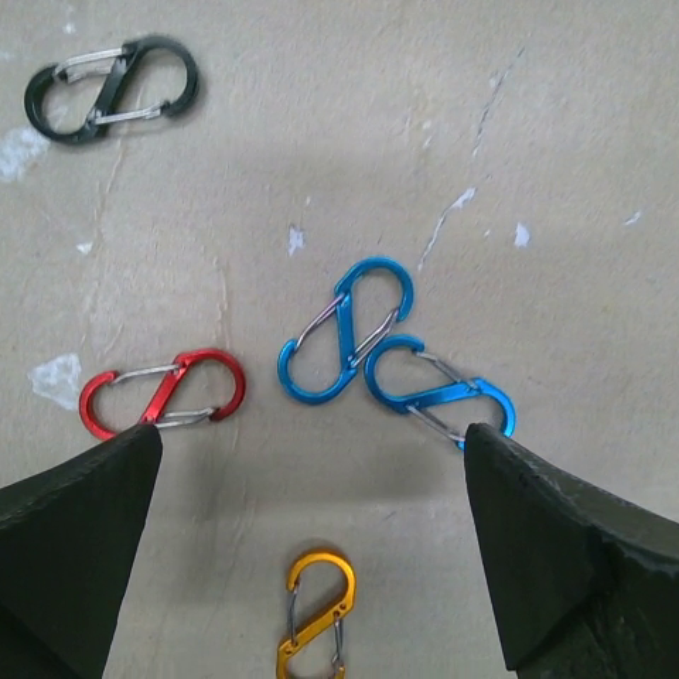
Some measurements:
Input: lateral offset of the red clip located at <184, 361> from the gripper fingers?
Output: 3.9 centimetres to the left
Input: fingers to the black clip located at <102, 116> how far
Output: ~11.1 centimetres
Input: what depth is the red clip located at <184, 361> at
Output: ~16.7 centimetres
